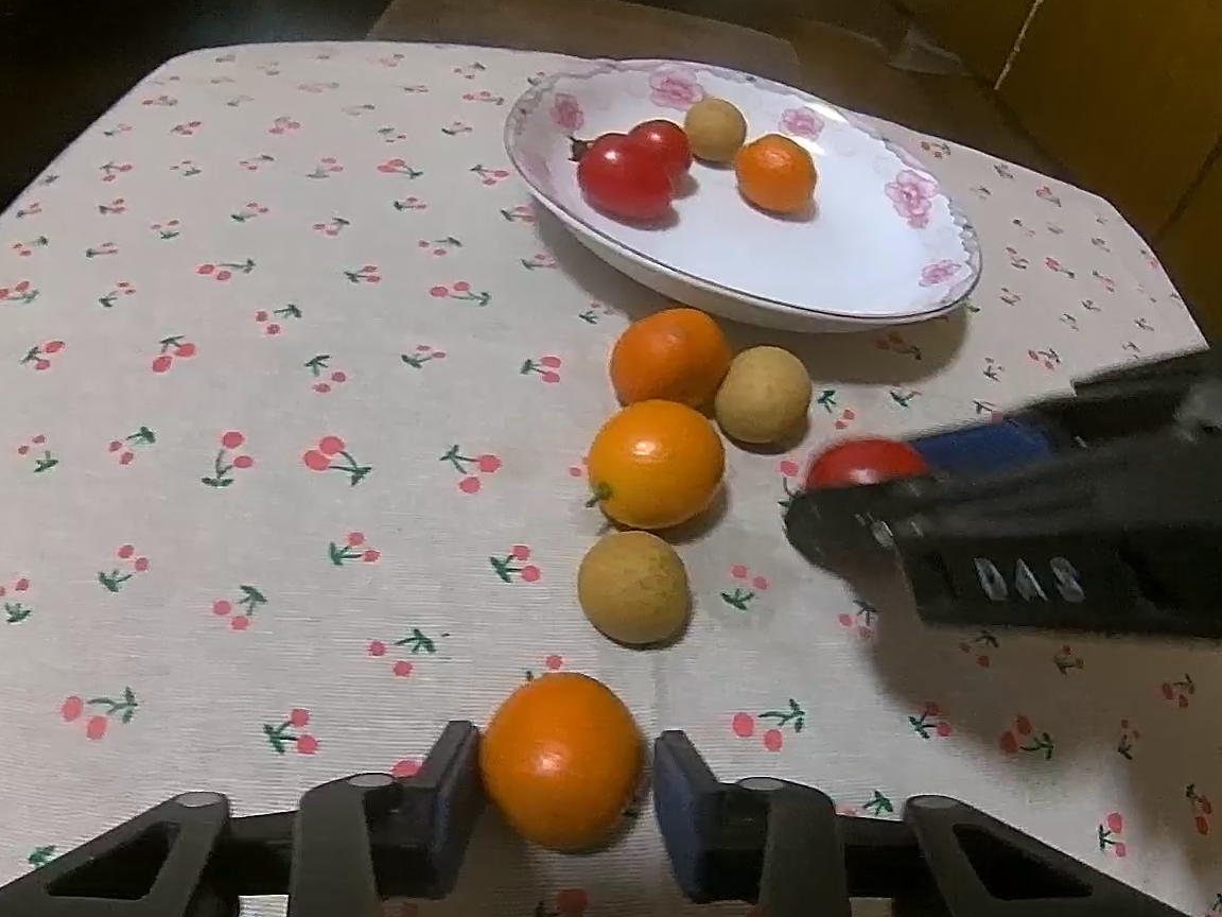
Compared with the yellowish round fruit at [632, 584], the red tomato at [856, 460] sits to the right in the photo.
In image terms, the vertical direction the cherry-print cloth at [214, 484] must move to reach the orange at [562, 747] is down.
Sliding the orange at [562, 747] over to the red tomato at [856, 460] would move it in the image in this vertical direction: up.
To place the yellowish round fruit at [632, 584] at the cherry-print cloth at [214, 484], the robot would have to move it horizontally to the left in the image.
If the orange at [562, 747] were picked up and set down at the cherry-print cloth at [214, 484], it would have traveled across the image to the left.
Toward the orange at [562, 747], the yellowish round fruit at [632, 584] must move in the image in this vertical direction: down.
